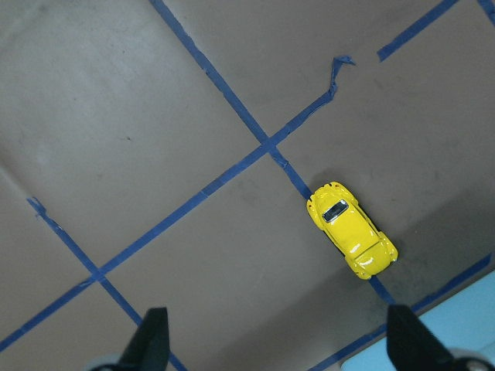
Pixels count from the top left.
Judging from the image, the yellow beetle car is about 9.7 centimetres long.
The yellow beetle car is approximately 3.9 centimetres in width.
